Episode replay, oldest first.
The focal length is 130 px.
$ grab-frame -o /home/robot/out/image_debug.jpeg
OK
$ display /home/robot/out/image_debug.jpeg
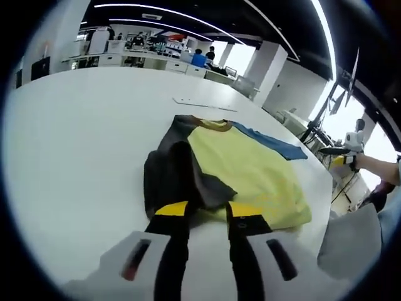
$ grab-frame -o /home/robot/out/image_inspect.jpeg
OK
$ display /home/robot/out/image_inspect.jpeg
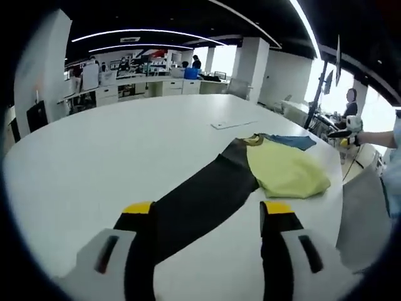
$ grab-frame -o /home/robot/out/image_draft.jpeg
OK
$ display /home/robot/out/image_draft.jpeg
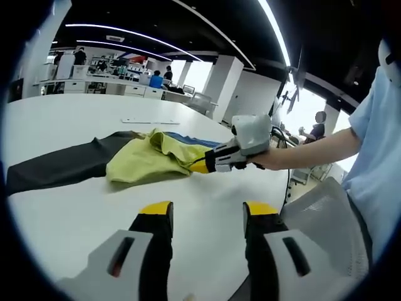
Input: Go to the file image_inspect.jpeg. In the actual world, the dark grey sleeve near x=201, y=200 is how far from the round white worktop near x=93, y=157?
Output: The distance is about 14.0 in.
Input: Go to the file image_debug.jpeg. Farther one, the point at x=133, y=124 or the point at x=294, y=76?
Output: The point at x=294, y=76 sits farther back.
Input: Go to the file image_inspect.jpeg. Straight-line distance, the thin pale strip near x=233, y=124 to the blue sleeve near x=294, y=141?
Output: ~12.6 in
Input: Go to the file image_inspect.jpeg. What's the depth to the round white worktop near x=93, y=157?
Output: Looks like 11.9 in.
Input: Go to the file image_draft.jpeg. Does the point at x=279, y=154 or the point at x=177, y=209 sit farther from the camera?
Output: The point at x=279, y=154.
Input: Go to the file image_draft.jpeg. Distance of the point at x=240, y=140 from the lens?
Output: The camera is 9.8 in from the point at x=240, y=140.
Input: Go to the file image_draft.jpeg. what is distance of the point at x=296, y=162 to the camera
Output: Roughly 9.5 in.
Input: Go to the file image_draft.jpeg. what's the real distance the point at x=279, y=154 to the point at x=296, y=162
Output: 1.9 in
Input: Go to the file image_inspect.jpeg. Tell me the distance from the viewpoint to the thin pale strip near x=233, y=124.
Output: Maybe 23.2 in.
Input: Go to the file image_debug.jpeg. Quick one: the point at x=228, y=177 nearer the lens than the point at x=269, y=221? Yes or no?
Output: no
